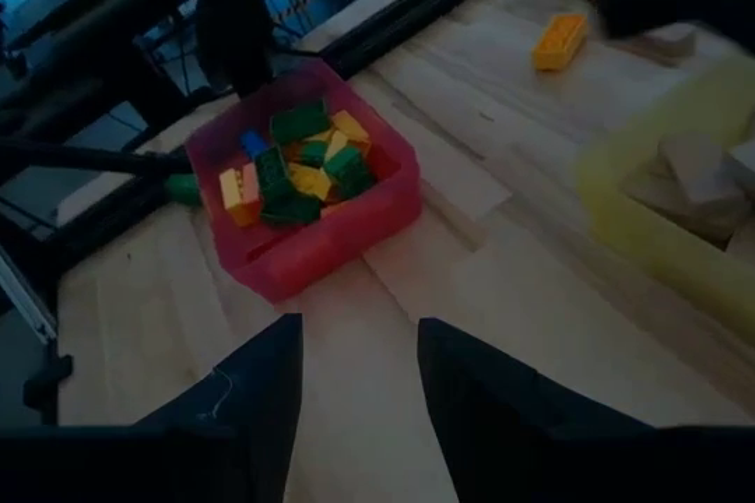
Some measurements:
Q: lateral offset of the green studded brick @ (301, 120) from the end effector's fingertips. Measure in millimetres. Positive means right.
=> -34
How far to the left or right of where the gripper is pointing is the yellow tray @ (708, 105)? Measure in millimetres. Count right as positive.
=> 266
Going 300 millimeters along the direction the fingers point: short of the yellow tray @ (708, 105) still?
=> no
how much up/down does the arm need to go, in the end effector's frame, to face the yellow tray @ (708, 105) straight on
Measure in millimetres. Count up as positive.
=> 42
